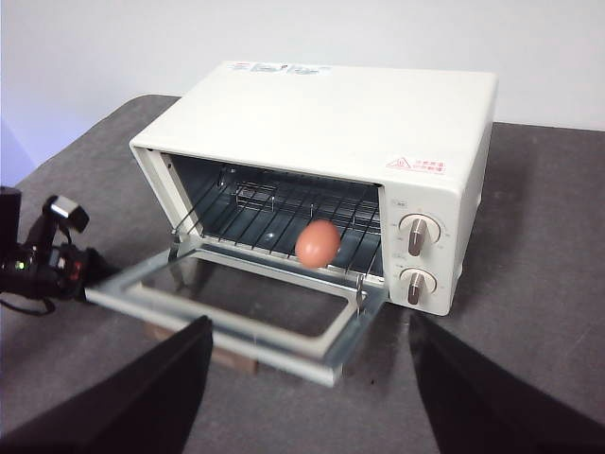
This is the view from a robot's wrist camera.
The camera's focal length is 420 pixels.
What's the along-axis gap between the gripper tips and the egg at [318, 243]? Round it.
Answer: Approximately 32 centimeters.
Am I to the right of the toaster oven at [269, 148], meaning I should slide left?
Answer: Yes.
